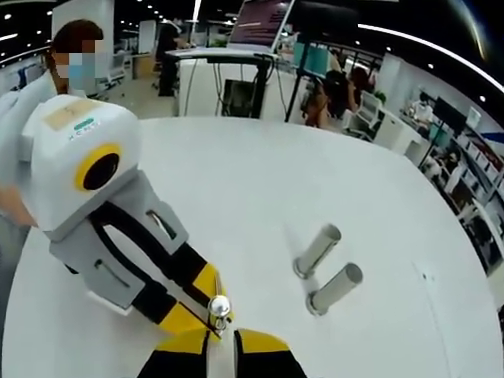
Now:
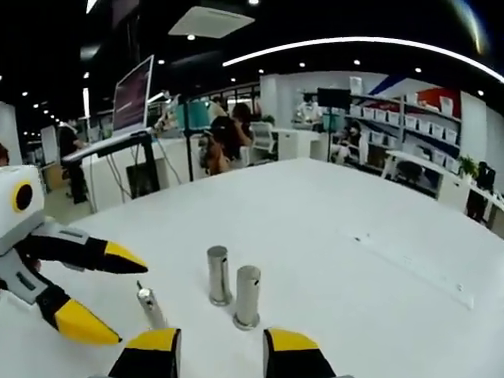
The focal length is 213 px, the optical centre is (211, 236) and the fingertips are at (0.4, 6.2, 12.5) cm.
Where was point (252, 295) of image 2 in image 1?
[339, 291]
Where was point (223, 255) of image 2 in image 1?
[336, 239]
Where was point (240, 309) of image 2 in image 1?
[321, 294]
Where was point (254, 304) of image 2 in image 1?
[335, 298]
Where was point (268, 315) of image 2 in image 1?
[339, 316]
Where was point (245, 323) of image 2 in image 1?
[315, 307]
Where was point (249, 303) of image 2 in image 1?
[331, 294]
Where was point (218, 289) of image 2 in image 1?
[309, 263]
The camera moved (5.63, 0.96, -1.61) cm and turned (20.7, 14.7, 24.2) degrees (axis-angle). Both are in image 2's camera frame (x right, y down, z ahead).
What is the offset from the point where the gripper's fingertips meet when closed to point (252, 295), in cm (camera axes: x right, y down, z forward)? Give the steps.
Same point in image 1: (339, 291)
Lens distortion: too large to triangulate
Estimated depth: about 16.8 cm
Right of the camera: about 3.3 cm
Down from the camera: about 4.9 cm
Offset = (right, down, depth) - fingertips = (3.3, 4.9, 16.8) - (0.4, 6.2, 12.5) = (2.9, -1.3, 4.3) cm
Between the fingers? no
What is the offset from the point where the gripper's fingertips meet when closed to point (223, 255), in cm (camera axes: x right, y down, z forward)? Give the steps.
Same point in image 1: (336, 239)
Lens distortion: too large to triangulate
Estimated depth: about 19.1 cm
Right of the camera = (x - centre x) * depth / focal length = (223 - 211) * 19.1 / 213 = 1.1 cm
Down from the camera = (y - centre y) * depth / focal length = (255 - 236) * 19.1 / 213 = 1.7 cm
Offset = (right, down, depth) - fingertips = (1.1, 1.7, 19.1) - (0.4, 6.2, 12.5) = (0.7, -4.5, 6.6) cm
Between the fingers? no
